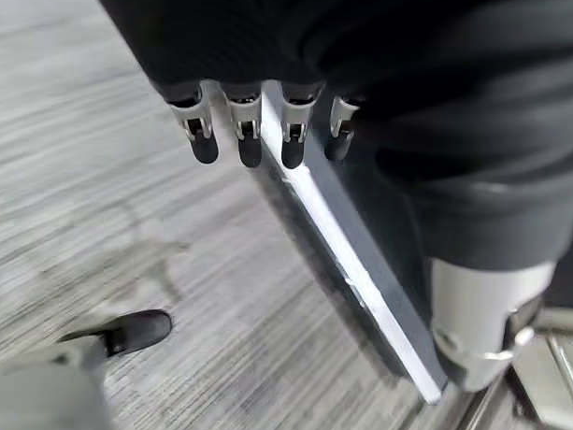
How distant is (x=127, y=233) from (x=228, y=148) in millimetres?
285

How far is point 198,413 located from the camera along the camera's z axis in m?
0.553

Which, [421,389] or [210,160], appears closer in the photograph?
[210,160]

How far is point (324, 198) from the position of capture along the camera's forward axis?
0.587 metres

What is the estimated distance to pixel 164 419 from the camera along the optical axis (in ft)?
1.734

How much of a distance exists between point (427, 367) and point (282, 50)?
73.3cm

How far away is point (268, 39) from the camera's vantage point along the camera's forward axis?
0.218ft

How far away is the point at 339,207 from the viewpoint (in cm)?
59.7

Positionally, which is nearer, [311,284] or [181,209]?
[181,209]

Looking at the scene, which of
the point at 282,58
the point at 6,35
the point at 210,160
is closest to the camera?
the point at 282,58

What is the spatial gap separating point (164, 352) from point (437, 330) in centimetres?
61.0

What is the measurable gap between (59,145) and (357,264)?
614 millimetres

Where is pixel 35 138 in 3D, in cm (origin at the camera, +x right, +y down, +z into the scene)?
(-45.2, -13.7, 53.7)

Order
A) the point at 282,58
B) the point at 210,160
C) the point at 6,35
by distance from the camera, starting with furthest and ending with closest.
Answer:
the point at 6,35
the point at 210,160
the point at 282,58

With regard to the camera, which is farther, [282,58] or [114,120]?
[114,120]

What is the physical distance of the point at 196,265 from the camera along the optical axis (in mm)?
608

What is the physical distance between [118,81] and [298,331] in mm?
663

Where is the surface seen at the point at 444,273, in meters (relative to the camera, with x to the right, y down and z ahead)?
(0.026, 0.010, 0.047)

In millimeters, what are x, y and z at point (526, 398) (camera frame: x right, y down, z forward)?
(788, 603, 916)

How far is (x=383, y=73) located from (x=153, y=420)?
2.195 feet

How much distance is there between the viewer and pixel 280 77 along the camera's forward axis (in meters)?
0.084

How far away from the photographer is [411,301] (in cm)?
63.6

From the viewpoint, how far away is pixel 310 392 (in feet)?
2.153
